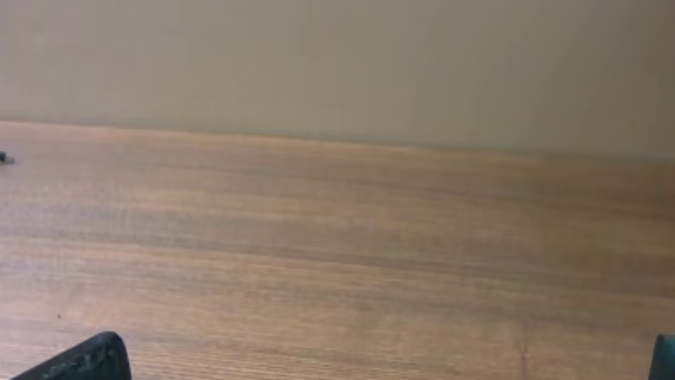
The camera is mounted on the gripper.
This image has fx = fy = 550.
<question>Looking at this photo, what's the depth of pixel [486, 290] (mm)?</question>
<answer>Roughly 399 mm.</answer>
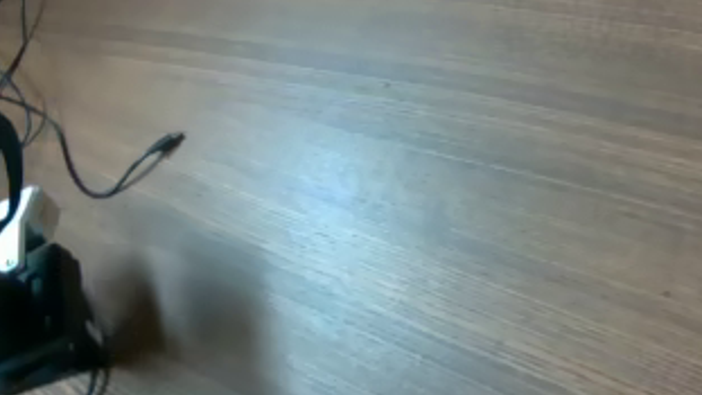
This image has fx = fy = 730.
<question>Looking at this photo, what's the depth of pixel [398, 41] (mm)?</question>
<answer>Roughly 507 mm.</answer>
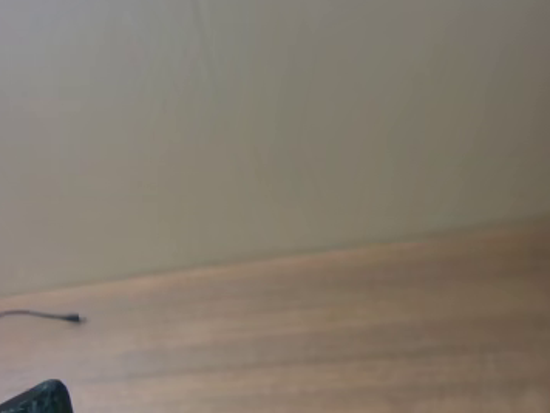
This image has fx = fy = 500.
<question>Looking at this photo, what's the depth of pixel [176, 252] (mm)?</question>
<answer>Roughly 714 mm.</answer>
